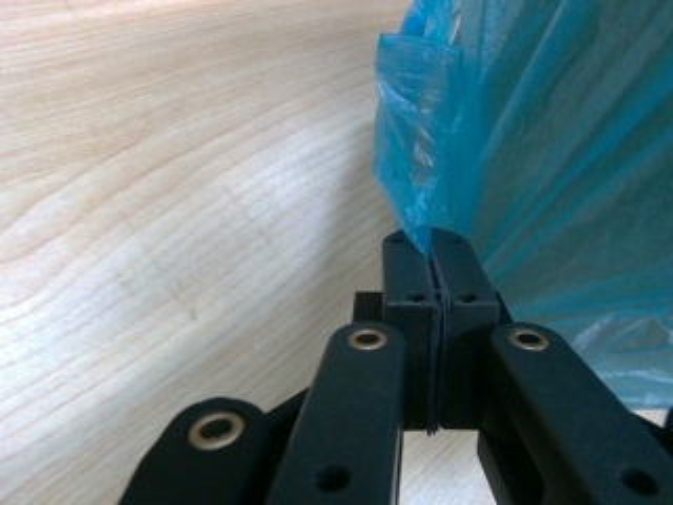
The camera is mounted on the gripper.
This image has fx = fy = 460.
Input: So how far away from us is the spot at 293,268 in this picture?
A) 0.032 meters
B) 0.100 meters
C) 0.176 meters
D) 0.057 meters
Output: C
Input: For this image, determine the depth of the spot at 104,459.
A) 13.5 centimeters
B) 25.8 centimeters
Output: A
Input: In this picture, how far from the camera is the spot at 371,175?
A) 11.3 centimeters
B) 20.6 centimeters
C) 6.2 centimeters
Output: B
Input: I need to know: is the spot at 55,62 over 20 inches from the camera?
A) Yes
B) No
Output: B
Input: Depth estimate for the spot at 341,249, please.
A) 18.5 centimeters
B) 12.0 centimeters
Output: A
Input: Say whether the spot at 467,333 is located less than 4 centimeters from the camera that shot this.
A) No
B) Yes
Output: A
